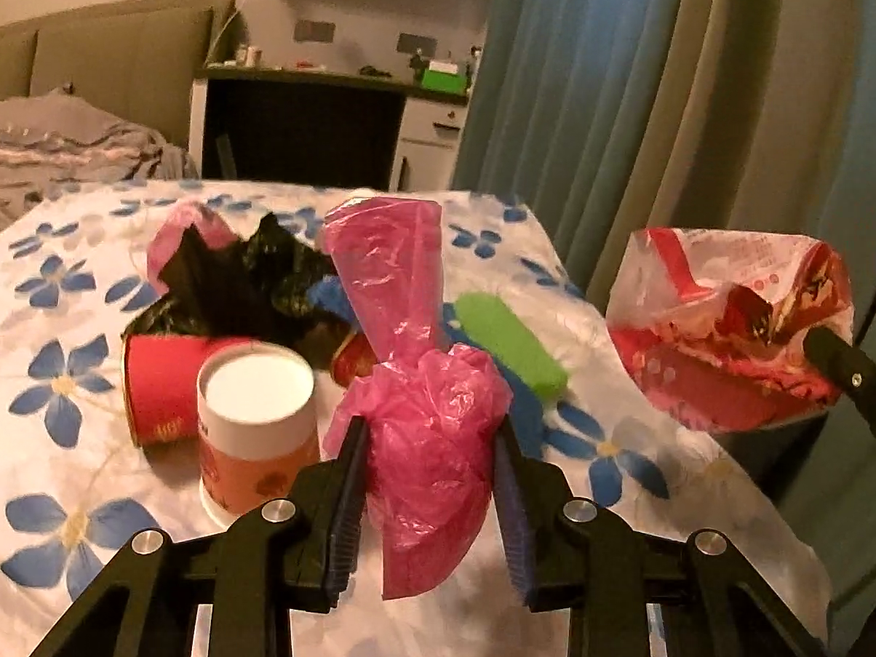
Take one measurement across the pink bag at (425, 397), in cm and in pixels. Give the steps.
Actual span ~ 4.7 cm
Endpoints: (343, 398), (511, 396)
Span in the image = sqrt((511 - 343)**2 + (398 - 396)**2) = 168 px
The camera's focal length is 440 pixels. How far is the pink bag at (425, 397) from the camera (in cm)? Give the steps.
Distance from the camera = focal length * actual span / span in the image = 440 * 4.7 / 168 = 12.3 cm
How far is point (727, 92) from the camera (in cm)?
43.2
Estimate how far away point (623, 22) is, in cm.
58.5
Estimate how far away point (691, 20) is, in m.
0.46
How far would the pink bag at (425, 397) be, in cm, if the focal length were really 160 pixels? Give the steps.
Distance from the camera = focal length * actual span / span in the image = 160 * 4.7 / 168 = 4.5 cm
